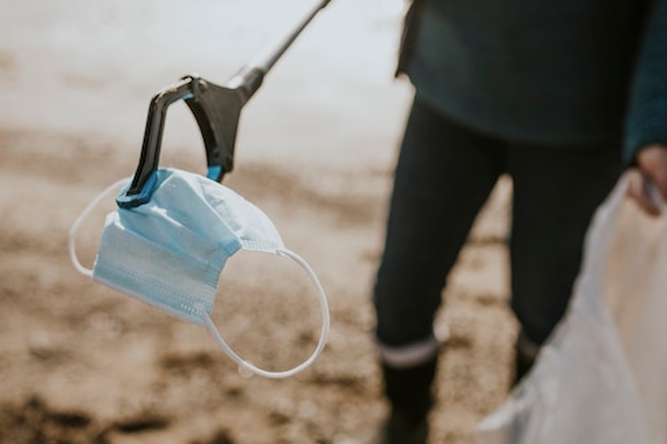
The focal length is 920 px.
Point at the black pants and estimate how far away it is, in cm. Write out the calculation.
Pixel: (454, 208)
Edges: (377, 274), (618, 159)
Size in pixels = √((618 - 377)² + (274 - 159)²) = 267 px
Actual size ≈ 39.1 cm
Depth = focal length · actual size / size in pixels = 920 · 39.1 / 267 = 134.7 cm
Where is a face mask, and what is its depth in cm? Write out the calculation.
Pixel: (185, 248)
Edges: (86, 207), (328, 311)
Size in pixels = √((328 - 86)² + (311 - 207)²) = 263 px
Actual size ≈ 22.8 cm
Depth = focal length · actual size / size in pixels = 920 · 22.8 / 263 = 79.8 cm
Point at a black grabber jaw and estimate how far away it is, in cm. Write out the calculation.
Pixel: (208, 121)
Edges: (118, 199), (259, 69)
Size in pixels = √((259 - 118)² + (199 - 69)²) = 192 px
Actual size ≈ 17.2 cm
Depth = focal length · actual size / size in pixels = 920 · 17.2 / 192 = 82.4 cm
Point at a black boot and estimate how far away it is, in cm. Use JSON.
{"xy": [391, 432], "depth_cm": 156.6}
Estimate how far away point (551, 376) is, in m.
1.27
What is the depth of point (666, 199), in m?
1.10
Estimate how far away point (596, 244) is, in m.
1.21
